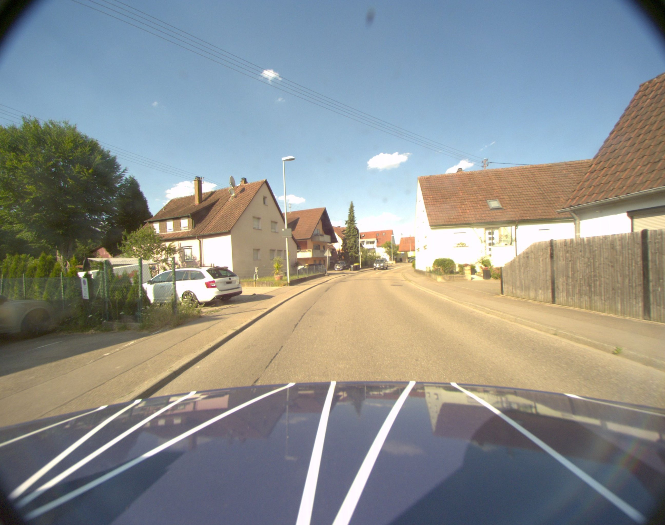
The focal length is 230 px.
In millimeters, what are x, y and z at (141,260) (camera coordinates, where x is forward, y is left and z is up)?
(16880, 13912, 351)

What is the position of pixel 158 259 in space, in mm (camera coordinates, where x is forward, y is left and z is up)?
(17950, 13506, 459)

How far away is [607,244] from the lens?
252 inches

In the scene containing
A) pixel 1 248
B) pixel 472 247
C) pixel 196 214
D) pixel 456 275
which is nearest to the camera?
pixel 456 275

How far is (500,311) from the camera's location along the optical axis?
7.53 meters

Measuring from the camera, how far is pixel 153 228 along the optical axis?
2223 cm

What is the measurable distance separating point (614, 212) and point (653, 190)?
0.72 meters

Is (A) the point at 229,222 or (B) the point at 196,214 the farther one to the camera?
(B) the point at 196,214

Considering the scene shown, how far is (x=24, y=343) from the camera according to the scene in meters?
5.98

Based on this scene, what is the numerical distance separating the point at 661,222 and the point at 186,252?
83.5 feet

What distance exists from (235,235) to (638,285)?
19.9 m

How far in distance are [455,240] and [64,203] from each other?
3820cm

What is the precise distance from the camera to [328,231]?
4384 centimetres

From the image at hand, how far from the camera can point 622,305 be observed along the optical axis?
505 centimetres

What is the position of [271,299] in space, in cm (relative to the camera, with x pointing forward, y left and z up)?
(1039, 279, -155)

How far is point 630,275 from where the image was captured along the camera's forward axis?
490cm

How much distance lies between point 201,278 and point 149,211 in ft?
119

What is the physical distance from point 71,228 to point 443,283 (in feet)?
118

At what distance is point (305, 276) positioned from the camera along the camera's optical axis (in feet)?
73.9

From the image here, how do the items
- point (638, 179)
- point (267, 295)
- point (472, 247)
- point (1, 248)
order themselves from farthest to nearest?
1. point (1, 248)
2. point (472, 247)
3. point (267, 295)
4. point (638, 179)

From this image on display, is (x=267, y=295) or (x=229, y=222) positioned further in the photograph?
(x=229, y=222)

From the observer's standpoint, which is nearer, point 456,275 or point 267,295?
point 267,295

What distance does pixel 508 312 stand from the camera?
7.39 meters
